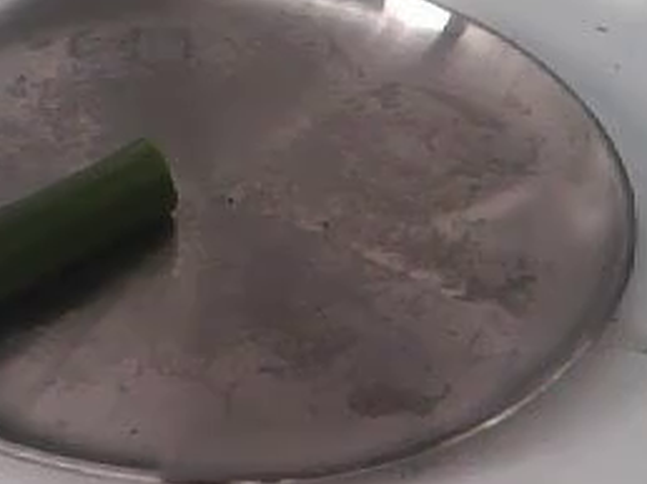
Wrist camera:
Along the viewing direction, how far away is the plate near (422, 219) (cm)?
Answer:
It's roughly 38.8cm from the lens.
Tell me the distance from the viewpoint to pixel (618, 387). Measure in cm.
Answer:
About 34.0cm.
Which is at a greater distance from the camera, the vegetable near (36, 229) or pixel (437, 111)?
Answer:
I think pixel (437, 111).
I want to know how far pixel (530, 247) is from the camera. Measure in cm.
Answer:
About 37.9cm.
